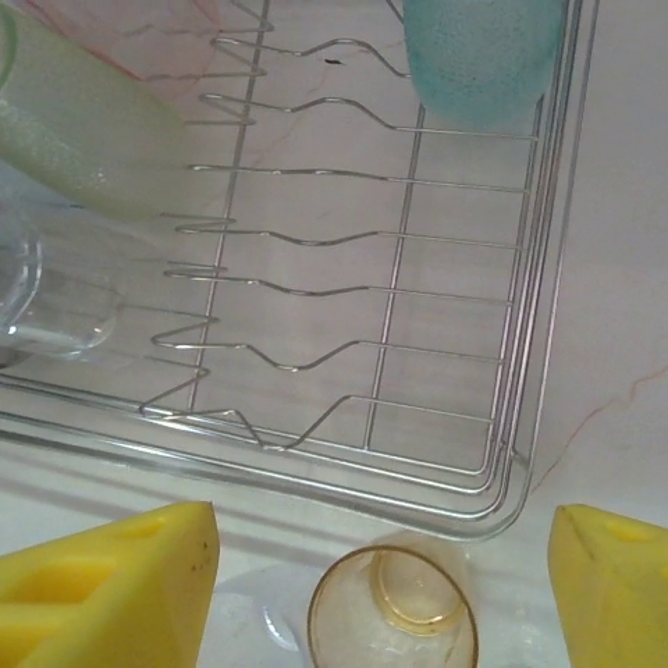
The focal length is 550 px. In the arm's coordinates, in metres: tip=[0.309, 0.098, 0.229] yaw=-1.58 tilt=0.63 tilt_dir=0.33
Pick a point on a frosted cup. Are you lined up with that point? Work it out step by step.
Frosted cup: pixel (482, 54)
Going straight down, the gripper lands at: (474, 443)
Gap right in the image ≈ 0.012 m
Gap up in the image ≈ 0.173 m
Image right, in the arm's axes = (cos(yaw), sin(yaw)) = (cos(-1.58), sin(-1.58)) = (-0.009, -1.000)
Image up, in the arm's axes = (-sin(yaw), cos(yaw)) = (1.000, -0.009)
Move = gap right · image right + gap up · image up = 0.012 · (-0.009, -1.000) + 0.173 · (1.000, -0.009) = (0.173, -0.014) m
New position = tip + move = (0.309, 0.098) + (0.173, -0.014) = (0.482, 0.084) m
Length of the move = √(0.173² + (-0.014)²) = 0.174 m
Lined up (within 0.02 m)? 0.174 ≥ 0.02, so no
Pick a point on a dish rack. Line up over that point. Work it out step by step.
Dish rack: pixel (340, 334)
Going straight down, the gripper lands at: (474, 443)
Gap right in the image ≈ -0.078 m
Gap up in the image ≈ 0.061 m
Image right, in the arm's axes = (cos(yaw), sin(yaw)) = (cos(-1.58), sin(-1.58)) = (-0.009, -1.000)
Image up, in the arm's axes = (-sin(yaw), cos(yaw)) = (1.000, -0.009)
Move = gap right · image right + gap up · image up = -0.078 · (-0.009, -1.000) + 0.061 · (1.000, -0.009) = (0.062, 0.077) m
New position = tip + move = (0.309, 0.098) + (0.062, 0.077) = (0.371, 0.175) m
Length of the move = √(0.062² + 0.077²) = 0.099 m
Lined up to begin with (within 0.02 m)? 0.099 ≥ 0.02, so no
